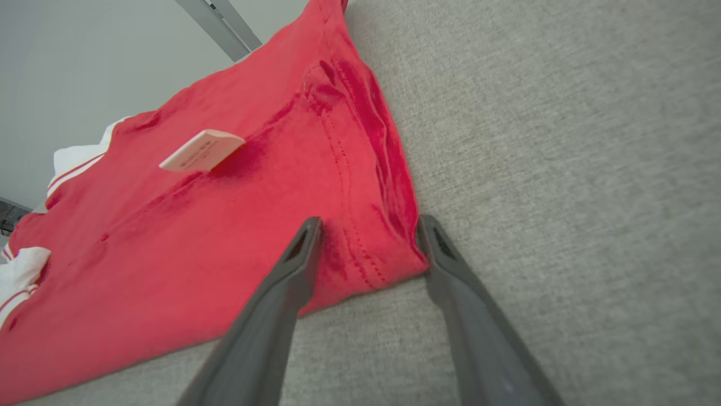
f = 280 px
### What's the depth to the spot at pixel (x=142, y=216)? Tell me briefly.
Estimated at 18.0 cm.

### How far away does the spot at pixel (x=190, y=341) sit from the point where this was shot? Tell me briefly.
Maybe 12.0 cm.

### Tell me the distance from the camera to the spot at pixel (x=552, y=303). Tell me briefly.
7.3 cm or so.

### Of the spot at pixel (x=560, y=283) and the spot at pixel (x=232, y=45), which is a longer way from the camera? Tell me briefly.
The spot at pixel (x=232, y=45) is farther.

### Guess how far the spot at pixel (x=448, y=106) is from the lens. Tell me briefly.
11.8 cm, roughly.

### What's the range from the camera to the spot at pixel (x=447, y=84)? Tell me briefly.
Depth: 12.4 cm.

